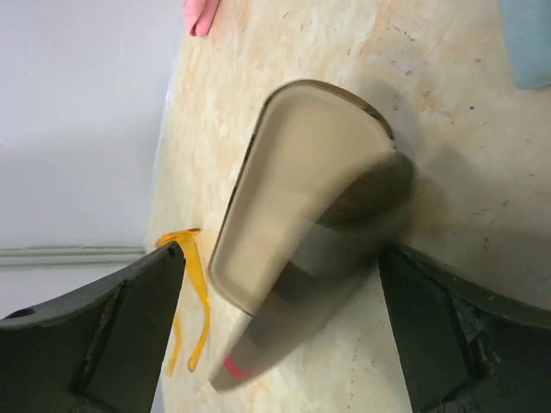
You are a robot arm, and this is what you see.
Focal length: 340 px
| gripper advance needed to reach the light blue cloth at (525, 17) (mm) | 14 |
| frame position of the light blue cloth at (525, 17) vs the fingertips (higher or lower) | higher |
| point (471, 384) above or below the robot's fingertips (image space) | below |
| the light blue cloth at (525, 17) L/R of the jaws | right |
